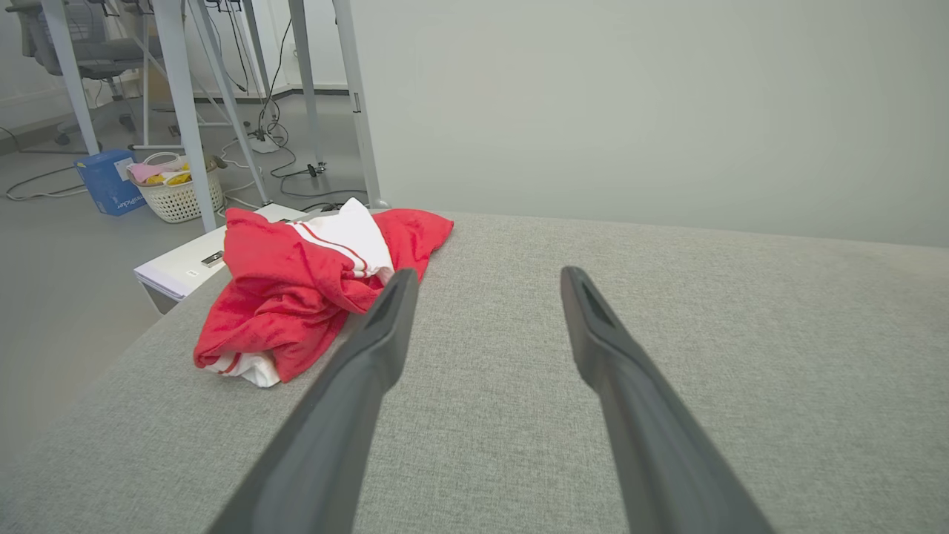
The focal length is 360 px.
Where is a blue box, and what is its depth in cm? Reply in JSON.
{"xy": [116, 195], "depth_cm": 116.8}
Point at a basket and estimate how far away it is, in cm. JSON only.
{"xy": [173, 201], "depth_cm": 110.6}
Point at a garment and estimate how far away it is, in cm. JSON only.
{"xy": [314, 265], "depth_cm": 24.8}
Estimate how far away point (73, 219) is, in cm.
119.5
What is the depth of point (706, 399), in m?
0.230
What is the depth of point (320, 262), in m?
0.251
